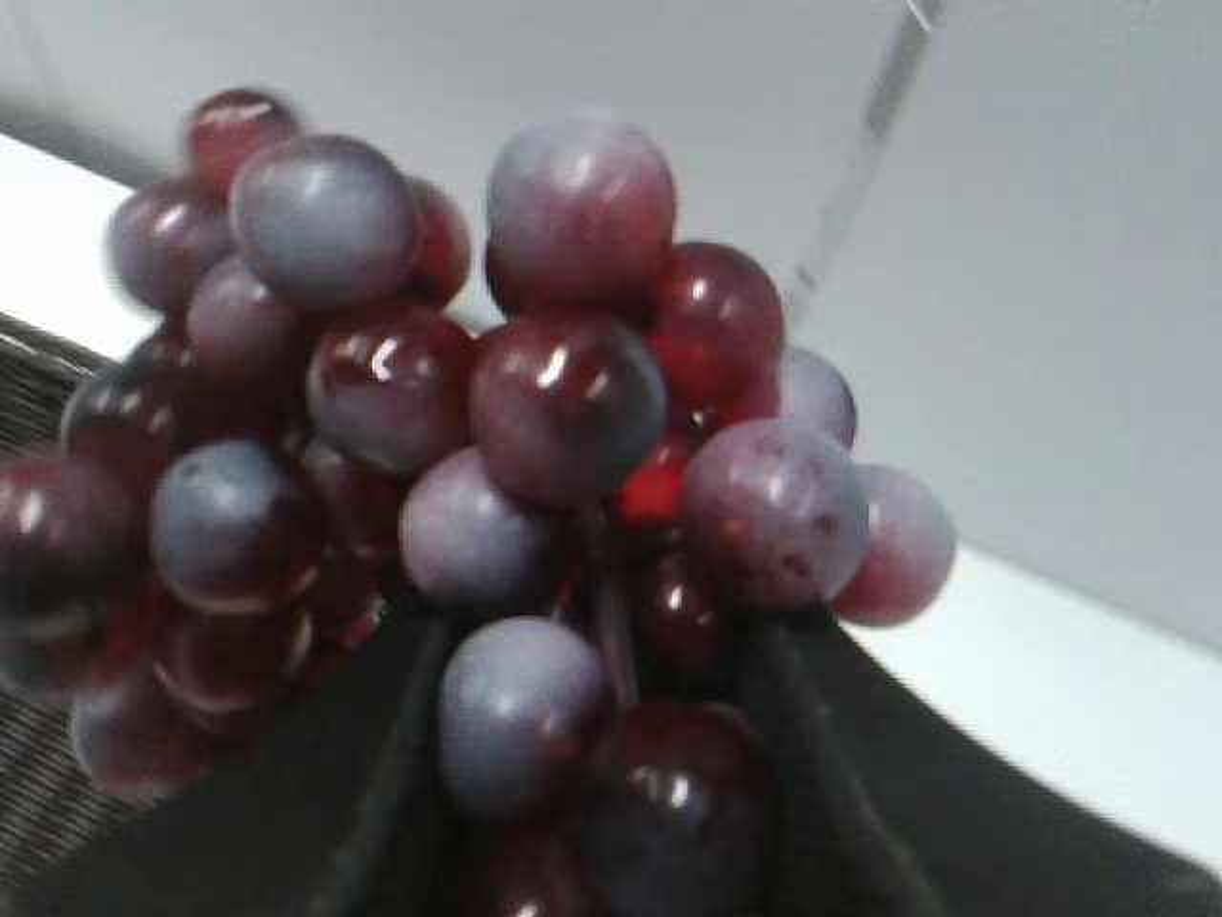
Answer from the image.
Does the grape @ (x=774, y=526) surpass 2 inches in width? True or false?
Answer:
False
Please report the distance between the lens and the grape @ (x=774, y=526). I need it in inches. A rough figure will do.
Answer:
4 inches
